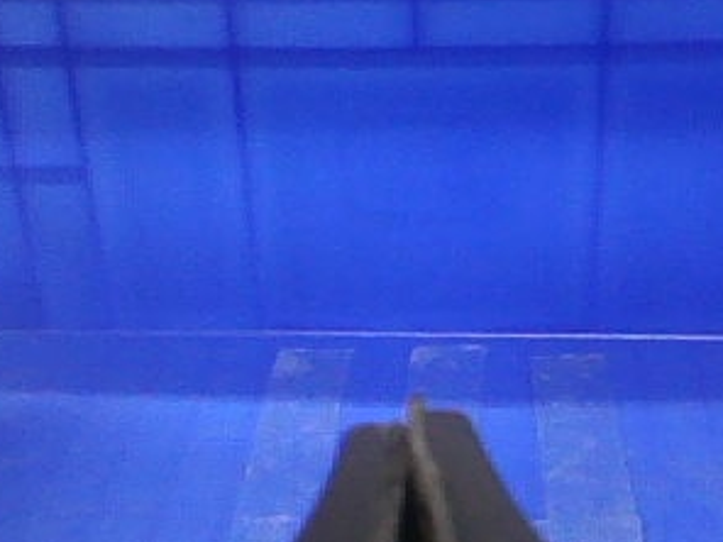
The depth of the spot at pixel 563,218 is 19 inches.
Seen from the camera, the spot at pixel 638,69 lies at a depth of 17 inches.
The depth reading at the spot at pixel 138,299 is 20 inches.
